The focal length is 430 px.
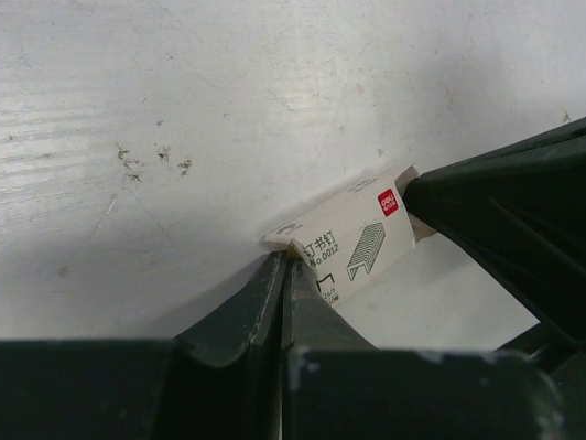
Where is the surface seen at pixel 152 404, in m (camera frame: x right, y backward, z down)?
(-0.011, -0.033, 0.014)

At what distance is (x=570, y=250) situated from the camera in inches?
5.04

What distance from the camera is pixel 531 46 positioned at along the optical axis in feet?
0.767

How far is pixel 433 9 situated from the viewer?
0.195m

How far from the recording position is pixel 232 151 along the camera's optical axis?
0.146 metres

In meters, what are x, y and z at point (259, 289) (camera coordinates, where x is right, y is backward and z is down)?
(-0.008, -0.108, 0.017)

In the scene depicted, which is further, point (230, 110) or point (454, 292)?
point (454, 292)

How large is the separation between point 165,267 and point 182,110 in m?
0.049

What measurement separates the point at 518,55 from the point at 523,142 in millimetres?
110

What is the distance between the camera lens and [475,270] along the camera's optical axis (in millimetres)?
206

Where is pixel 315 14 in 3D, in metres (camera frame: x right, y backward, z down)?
(0.009, -0.163, -0.078)

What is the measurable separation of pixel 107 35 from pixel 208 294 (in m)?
0.084

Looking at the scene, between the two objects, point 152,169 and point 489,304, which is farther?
point 489,304

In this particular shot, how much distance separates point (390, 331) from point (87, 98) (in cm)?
14.0

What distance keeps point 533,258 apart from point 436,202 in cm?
3.7

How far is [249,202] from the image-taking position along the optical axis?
0.149 meters

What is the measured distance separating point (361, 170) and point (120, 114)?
9.1 cm

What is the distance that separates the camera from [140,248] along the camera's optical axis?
5.14 inches

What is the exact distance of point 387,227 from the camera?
0.515 feet

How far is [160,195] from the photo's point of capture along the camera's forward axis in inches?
5.27

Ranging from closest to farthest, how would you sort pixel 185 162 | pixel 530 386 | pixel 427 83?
1. pixel 530 386
2. pixel 185 162
3. pixel 427 83

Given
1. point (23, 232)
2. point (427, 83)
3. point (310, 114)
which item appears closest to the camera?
point (23, 232)

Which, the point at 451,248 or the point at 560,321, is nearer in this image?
the point at 560,321
